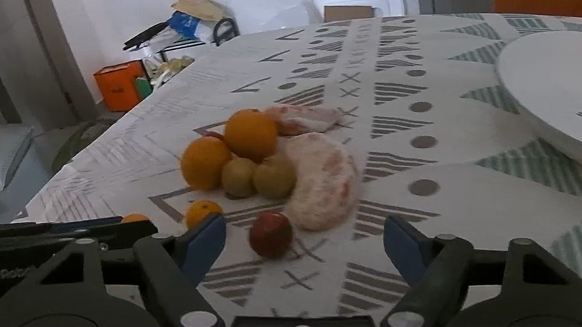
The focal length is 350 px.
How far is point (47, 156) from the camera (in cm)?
215.5
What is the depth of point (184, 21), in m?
1.799
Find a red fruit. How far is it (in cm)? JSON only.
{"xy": [271, 234], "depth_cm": 18.3}
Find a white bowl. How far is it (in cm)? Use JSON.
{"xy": [577, 106], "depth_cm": 22.6}
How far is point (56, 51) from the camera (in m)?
2.206
